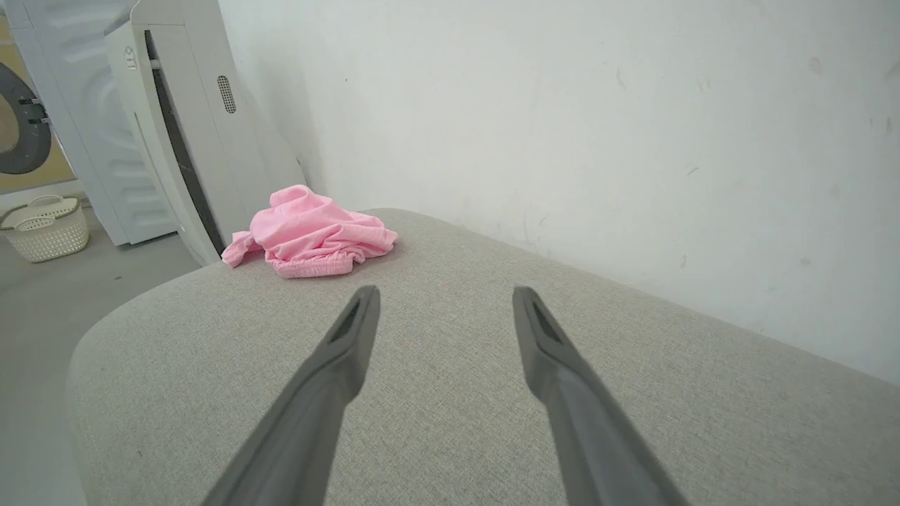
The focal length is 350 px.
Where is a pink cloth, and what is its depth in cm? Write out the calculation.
Location: (313, 236)
Opposite edges: (251, 223), (389, 250)
Size in pixels = √((389 - 251)² + (250 - 223)²) = 141 px
True size ≈ 17.7 cm
Distance from the camera = focal length × true size / size in pixels = 350 × 17.7 / 141 = 43.9 cm
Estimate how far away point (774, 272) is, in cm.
42.4
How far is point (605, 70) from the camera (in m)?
0.466
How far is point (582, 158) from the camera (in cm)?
53.5
